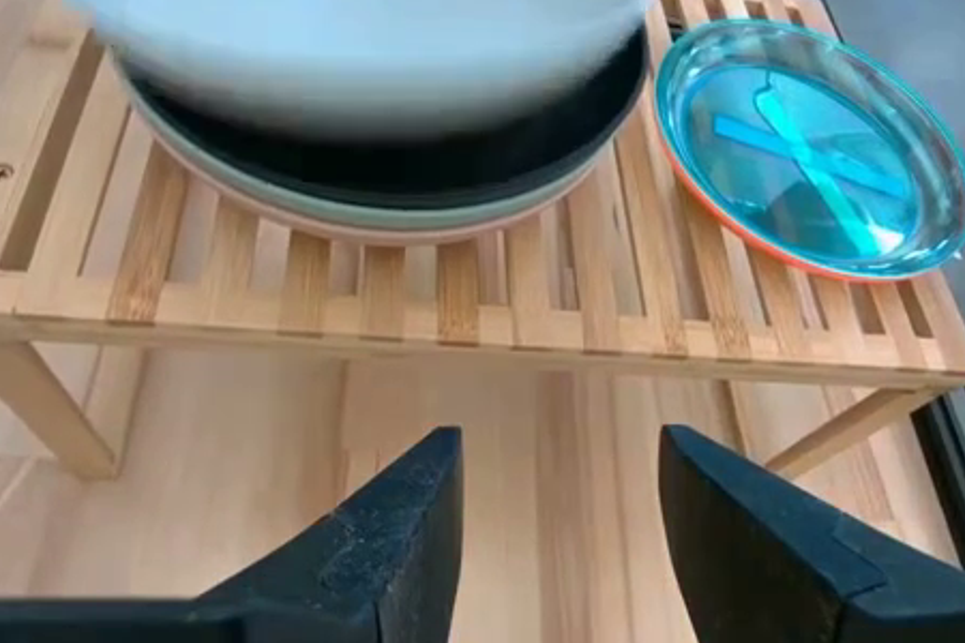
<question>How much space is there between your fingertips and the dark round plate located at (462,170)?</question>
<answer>Looks like 135 millimetres.</answer>
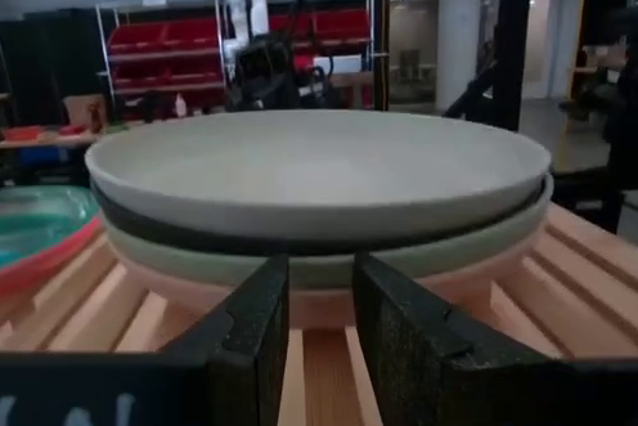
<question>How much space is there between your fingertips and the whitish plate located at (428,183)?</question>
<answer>Looks like 132 millimetres.</answer>
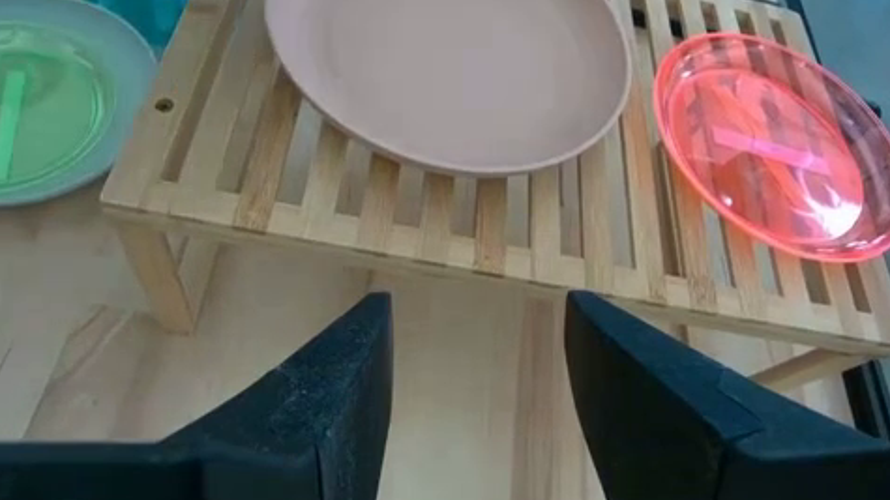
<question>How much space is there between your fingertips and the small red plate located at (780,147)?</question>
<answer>Looks like 301 millimetres.</answer>
